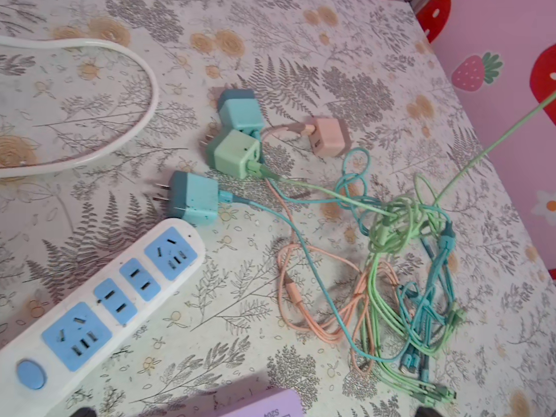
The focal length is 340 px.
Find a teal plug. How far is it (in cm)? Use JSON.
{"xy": [193, 199], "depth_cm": 31.3}
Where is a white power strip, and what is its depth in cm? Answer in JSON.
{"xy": [35, 371], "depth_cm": 22.1}
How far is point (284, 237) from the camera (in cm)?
37.2
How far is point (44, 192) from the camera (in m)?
0.284
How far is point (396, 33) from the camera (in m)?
0.618
